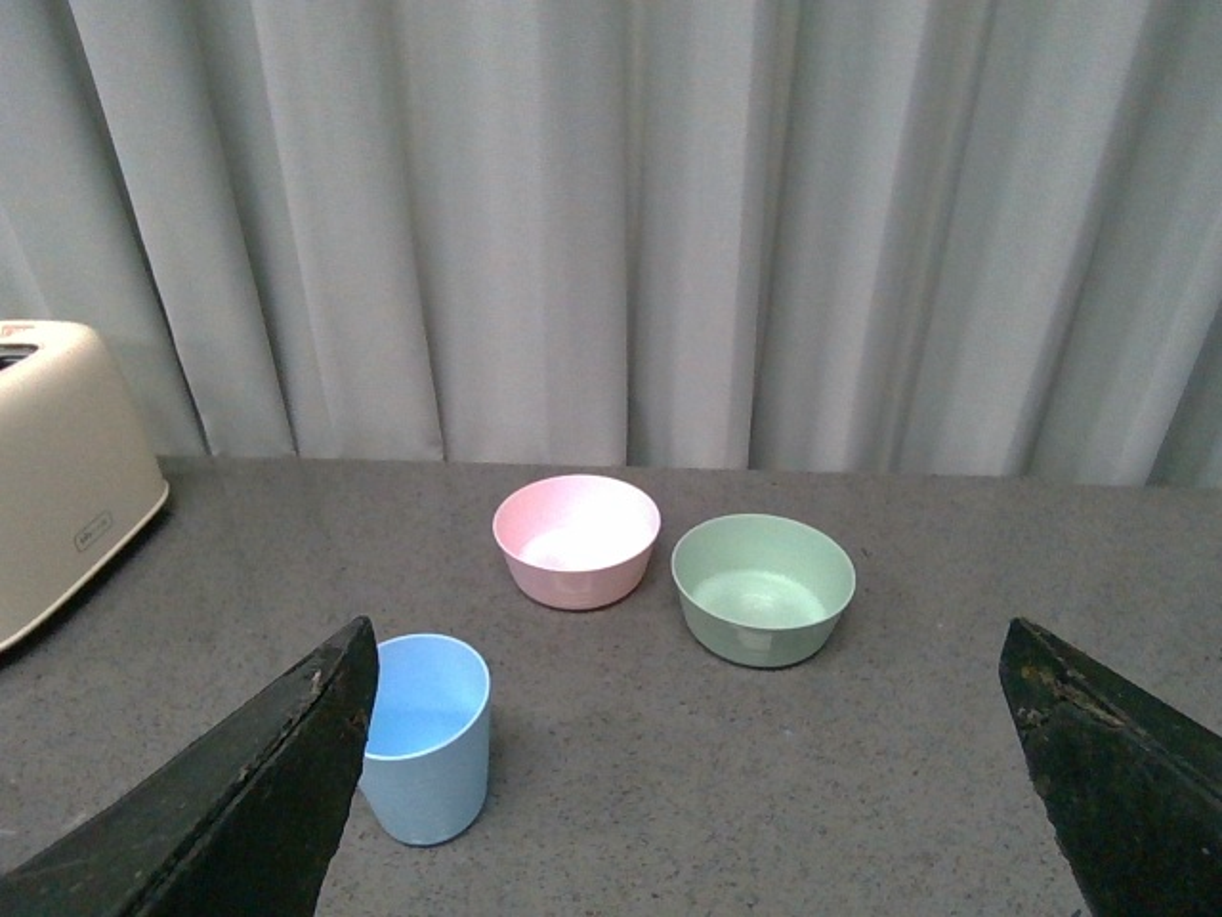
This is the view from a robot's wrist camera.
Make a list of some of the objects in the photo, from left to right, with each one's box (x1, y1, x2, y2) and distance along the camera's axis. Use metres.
- cream toaster: [0, 321, 168, 651], 0.539 m
- gray curtain: [0, 0, 1222, 485], 0.600 m
- blue cup: [359, 634, 491, 846], 0.334 m
- pink bowl: [493, 474, 661, 609], 0.599 m
- green bowl: [672, 514, 855, 669], 0.546 m

